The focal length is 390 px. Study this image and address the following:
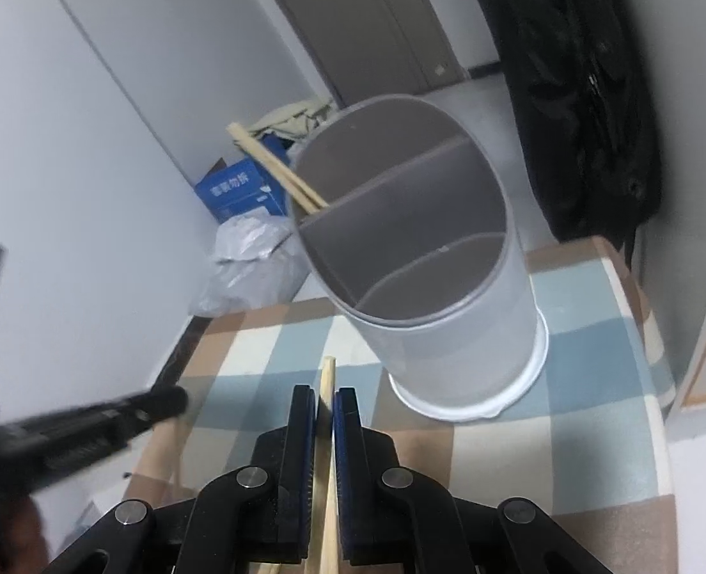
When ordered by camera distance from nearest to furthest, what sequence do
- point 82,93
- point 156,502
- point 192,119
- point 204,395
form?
point 156,502 < point 204,395 < point 82,93 < point 192,119

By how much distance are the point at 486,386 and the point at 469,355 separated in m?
0.03

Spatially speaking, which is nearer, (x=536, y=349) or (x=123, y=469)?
(x=536, y=349)

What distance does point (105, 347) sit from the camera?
3.173 ft

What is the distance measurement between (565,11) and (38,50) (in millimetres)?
1391

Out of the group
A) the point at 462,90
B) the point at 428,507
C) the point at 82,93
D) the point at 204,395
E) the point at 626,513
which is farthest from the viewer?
the point at 462,90

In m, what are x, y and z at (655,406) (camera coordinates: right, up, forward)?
(0.181, -0.068, 0.174)

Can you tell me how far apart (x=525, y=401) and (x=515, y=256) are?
0.344ft

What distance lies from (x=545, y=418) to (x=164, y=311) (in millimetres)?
1209

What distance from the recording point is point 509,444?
0.692ft

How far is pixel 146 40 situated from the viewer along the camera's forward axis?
1192 millimetres

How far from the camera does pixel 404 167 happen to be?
0.20 metres

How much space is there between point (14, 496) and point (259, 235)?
1.23 metres

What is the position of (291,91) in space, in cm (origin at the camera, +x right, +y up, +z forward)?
(-34.4, 115.6, 210.9)

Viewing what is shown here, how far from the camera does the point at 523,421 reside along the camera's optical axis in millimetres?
218

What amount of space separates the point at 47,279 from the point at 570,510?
116.6cm

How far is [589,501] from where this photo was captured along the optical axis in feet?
0.53

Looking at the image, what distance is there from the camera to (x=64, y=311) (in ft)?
2.85

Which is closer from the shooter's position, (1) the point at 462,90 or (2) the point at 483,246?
(2) the point at 483,246

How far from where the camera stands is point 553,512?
167mm

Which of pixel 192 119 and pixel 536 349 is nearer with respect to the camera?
pixel 536 349

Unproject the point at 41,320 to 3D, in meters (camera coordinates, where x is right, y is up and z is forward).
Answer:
(-0.821, -0.084, 0.801)

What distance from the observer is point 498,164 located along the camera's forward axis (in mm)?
1248
